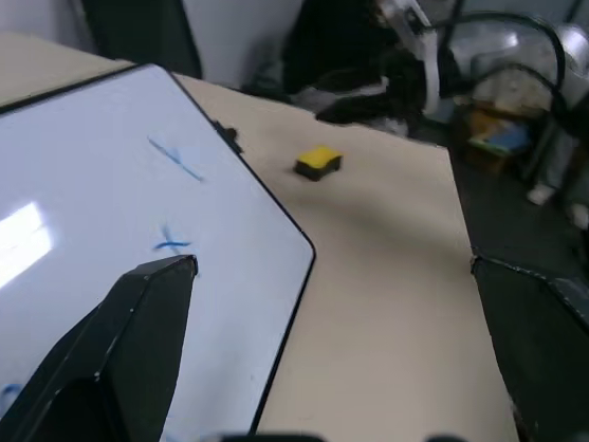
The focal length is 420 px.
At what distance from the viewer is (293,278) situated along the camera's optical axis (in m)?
0.311

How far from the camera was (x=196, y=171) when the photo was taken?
0.936 feet

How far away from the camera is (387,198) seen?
18.74 inches

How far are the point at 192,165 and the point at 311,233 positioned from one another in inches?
5.51

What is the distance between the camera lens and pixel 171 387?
0.084 metres

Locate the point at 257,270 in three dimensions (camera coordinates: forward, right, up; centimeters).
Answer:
(28.3, -2.5, -3.4)

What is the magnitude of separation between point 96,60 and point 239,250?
607mm

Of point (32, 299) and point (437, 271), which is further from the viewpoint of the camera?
point (437, 271)

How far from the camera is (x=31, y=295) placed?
0.165 meters

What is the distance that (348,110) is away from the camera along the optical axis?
411mm

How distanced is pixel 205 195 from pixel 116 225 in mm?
77

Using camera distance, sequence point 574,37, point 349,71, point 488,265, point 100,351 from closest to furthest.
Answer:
point 100,351 < point 488,265 < point 574,37 < point 349,71

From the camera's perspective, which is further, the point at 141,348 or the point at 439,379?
the point at 439,379

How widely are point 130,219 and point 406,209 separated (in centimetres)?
31.7

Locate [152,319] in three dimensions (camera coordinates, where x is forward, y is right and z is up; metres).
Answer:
(0.074, -0.025, -0.018)

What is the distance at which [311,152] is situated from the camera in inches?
19.84

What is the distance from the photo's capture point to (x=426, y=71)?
0.358m

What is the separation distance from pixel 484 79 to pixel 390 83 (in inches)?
3.17

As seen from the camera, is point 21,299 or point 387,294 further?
point 387,294

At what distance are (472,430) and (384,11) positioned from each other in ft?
1.039

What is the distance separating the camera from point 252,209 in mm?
315

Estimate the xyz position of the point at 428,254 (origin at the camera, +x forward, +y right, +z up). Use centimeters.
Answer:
(39.4, 12.8, -3.2)

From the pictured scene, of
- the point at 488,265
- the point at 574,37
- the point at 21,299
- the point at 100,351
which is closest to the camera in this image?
the point at 100,351
